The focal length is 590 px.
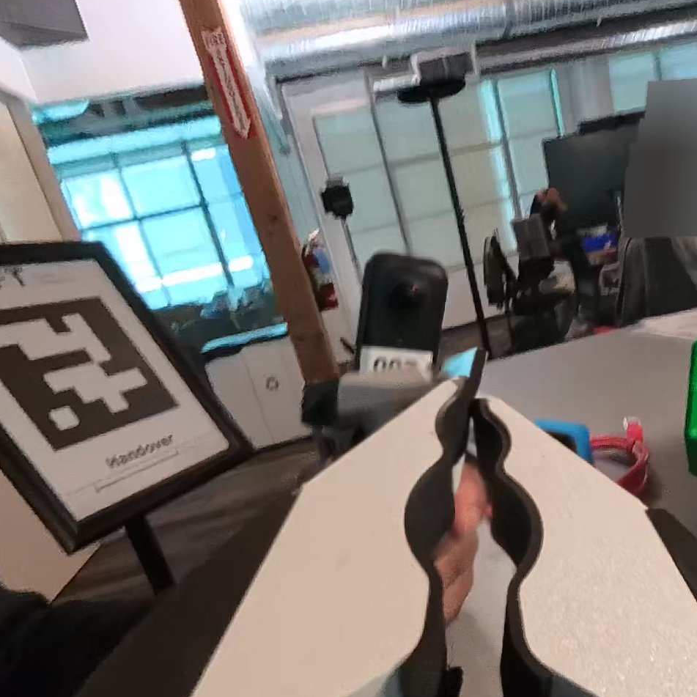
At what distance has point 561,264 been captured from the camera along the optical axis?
4.511m

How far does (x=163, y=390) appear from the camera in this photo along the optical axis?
2.432 ft

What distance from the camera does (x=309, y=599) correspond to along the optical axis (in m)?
0.077

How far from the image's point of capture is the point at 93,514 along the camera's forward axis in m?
0.601

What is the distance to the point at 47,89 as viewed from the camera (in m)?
4.541

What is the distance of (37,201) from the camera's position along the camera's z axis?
13.657ft
